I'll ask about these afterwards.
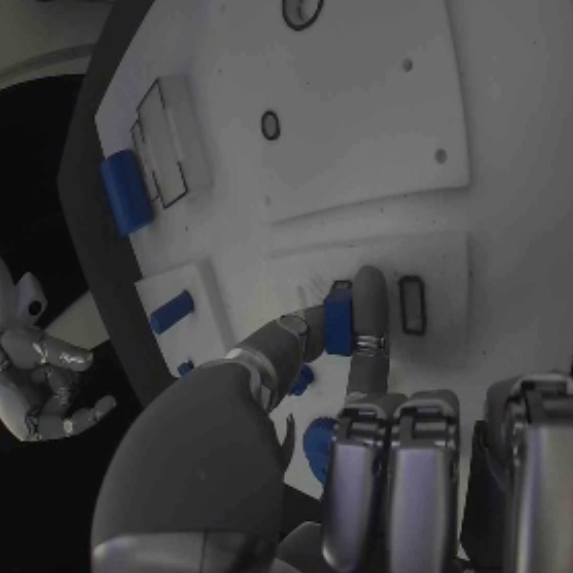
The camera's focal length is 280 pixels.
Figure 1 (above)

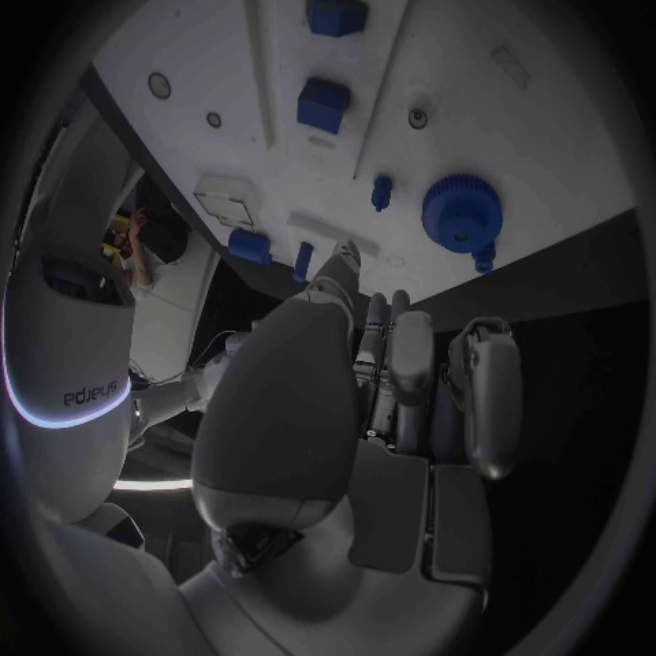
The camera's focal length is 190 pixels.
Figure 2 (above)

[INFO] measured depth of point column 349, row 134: 8.9 cm
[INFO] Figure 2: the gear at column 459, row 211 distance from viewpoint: 10.1 cm
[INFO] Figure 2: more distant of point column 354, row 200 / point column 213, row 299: point column 213, row 299
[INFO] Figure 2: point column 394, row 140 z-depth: 8.9 cm
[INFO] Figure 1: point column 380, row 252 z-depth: 12.6 cm
